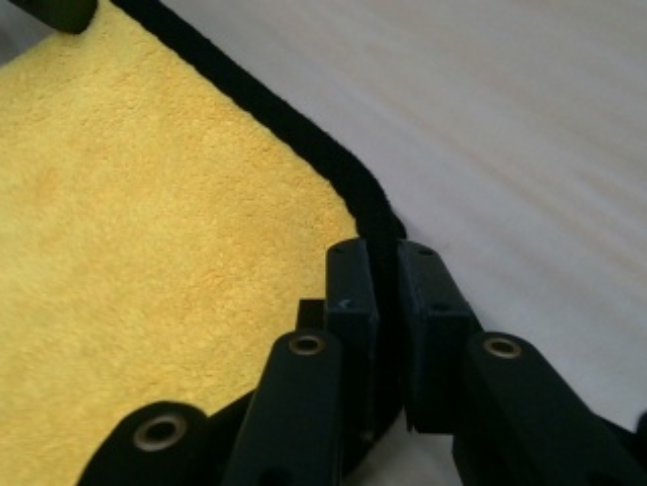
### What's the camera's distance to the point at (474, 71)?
0.17 m, roughly.

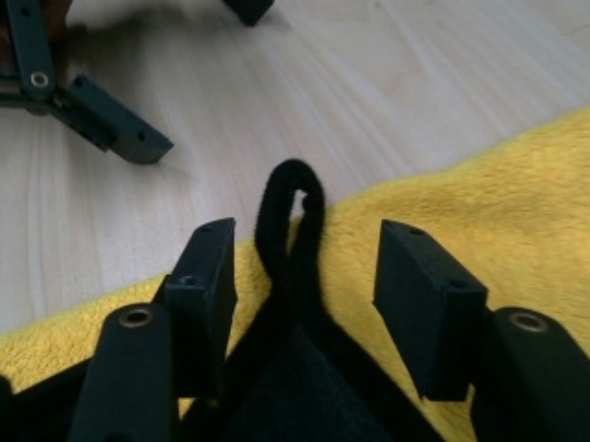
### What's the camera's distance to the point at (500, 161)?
0.13 m, roughly.

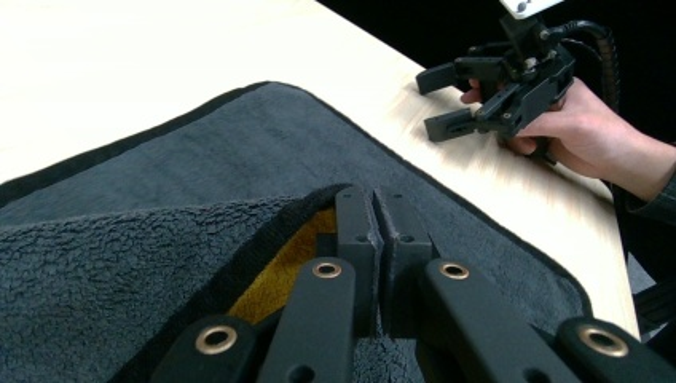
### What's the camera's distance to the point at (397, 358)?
0.17 m, roughly.

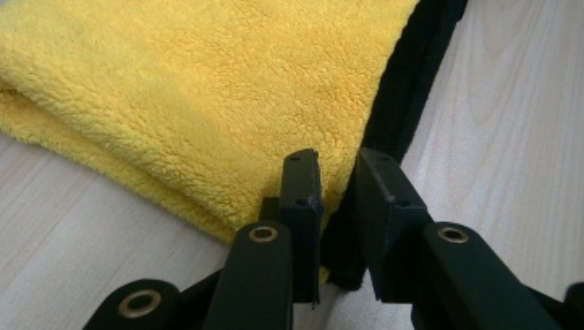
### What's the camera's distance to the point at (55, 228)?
0.11 m, roughly.

